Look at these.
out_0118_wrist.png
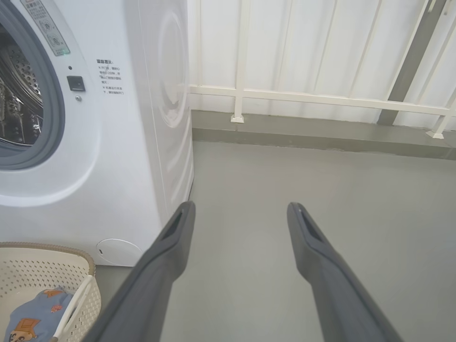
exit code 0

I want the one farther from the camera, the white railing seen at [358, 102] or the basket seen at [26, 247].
the white railing

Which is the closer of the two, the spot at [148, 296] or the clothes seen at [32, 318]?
the spot at [148, 296]

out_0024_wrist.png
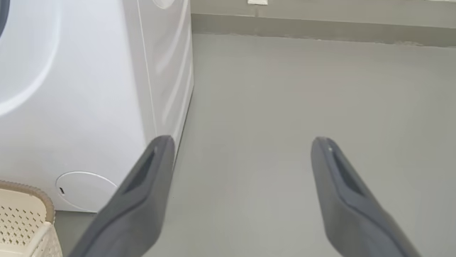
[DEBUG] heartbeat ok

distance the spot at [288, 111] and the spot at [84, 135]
roughly 20.7 inches

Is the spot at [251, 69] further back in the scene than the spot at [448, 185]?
yes

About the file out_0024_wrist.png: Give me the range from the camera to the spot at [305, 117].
roughly 33.9 inches

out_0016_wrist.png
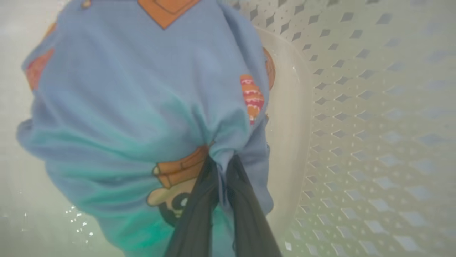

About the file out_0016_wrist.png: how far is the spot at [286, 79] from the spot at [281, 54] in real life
roughly 0.8 inches

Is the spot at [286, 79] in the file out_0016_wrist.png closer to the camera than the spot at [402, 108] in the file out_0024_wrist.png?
yes

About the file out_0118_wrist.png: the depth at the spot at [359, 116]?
roughly 54.8 inches

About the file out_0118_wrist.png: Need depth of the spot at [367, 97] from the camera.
roughly 50.6 inches

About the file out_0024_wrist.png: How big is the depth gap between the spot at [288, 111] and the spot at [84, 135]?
roughly 15.4 inches

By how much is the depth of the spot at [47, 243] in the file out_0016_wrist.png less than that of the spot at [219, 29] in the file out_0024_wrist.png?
42.0 inches

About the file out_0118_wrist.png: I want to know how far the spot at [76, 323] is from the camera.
roughly 15.3 inches

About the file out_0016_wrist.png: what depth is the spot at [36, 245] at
roughly 4.8 inches

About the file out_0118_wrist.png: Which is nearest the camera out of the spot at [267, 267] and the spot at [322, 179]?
the spot at [267, 267]

